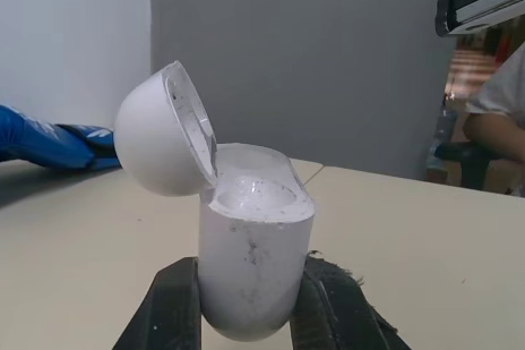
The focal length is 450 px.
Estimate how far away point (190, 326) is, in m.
0.069
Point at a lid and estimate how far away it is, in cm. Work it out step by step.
Location: (164, 130)
Edges: (140, 86), (190, 194)
Apparent span = sqrt((190 - 140)^2 + (194 - 86)^2) = 119 px
Actual span ≈ 2.0 cm
Depth = focal length * actual span / apparent span = 450 * 2.0 / 119 = 7.6 cm
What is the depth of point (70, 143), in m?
0.542
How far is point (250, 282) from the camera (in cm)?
7.8
